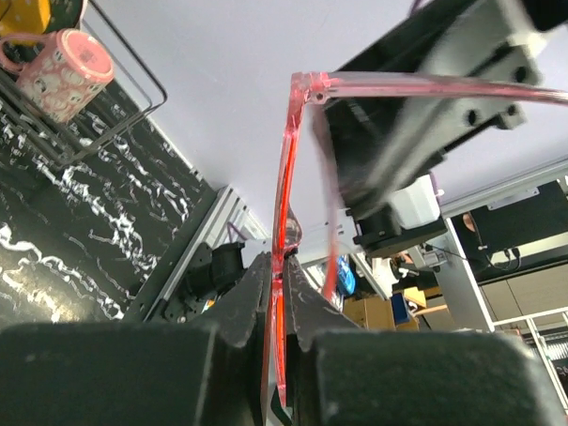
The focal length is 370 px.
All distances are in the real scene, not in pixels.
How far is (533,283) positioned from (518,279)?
0.176 m

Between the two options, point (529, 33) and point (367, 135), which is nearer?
point (367, 135)

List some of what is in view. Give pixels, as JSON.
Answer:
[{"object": "sunglasses", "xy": [283, 186]}]

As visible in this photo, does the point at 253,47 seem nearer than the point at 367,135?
No

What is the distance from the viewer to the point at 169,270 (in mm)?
680

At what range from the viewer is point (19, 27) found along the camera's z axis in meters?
0.528

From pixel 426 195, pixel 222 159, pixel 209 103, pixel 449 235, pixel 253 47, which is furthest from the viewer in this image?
pixel 449 235

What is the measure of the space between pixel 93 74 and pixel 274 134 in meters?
0.419

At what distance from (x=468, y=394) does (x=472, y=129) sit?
0.560ft

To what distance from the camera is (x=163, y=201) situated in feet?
2.411

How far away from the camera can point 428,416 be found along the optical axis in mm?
29

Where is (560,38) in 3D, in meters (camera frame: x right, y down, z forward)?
(0.479, -0.303, 0.632)

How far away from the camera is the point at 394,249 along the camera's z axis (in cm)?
55.4

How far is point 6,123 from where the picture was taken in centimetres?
52.4

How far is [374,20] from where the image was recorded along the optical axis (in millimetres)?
672

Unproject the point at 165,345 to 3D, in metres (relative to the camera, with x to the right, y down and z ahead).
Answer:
(-0.014, 0.015, 0.041)

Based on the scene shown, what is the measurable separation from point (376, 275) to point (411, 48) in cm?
142.3

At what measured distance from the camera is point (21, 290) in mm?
460
